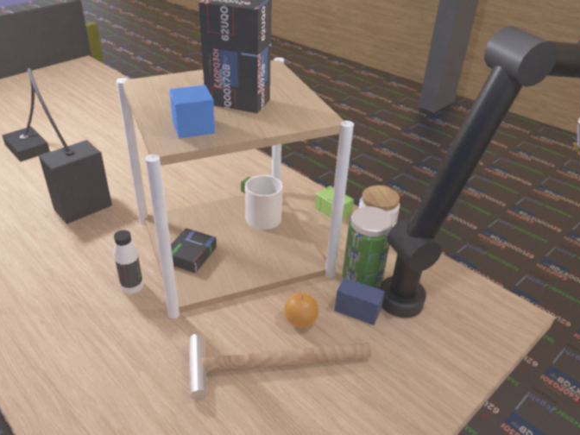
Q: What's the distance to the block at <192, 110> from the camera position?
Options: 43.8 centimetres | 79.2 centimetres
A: 79.2 centimetres
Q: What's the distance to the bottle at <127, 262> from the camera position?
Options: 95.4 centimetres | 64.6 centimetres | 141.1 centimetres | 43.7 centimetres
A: 95.4 centimetres
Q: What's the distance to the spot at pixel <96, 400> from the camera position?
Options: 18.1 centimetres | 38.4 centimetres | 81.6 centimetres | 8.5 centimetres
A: 81.6 centimetres
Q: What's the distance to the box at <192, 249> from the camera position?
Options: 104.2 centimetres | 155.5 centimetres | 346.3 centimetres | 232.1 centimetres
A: 104.2 centimetres
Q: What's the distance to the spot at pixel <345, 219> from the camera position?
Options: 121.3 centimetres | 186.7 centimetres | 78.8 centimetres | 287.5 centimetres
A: 121.3 centimetres
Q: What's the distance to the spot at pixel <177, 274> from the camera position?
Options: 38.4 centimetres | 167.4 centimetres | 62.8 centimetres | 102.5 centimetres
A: 102.5 centimetres
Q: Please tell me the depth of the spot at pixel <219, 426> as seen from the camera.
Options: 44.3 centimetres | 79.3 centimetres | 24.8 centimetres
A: 79.3 centimetres
